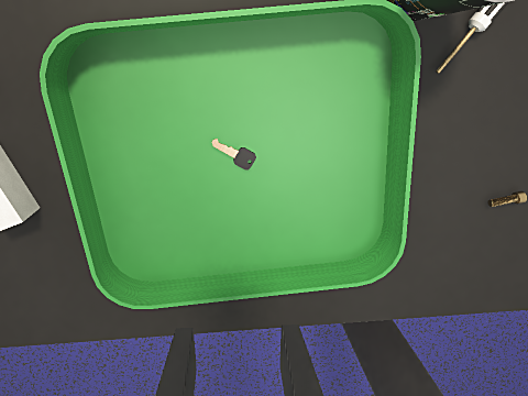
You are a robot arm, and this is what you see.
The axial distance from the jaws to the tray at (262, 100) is 27 centimetres.
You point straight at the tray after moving 3 centimetres to the right and 4 centimetres up.
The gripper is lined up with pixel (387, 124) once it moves 15 centimetres to the right and 1 centimetre up.
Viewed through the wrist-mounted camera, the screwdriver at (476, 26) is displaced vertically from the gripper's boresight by 10 centimetres up.
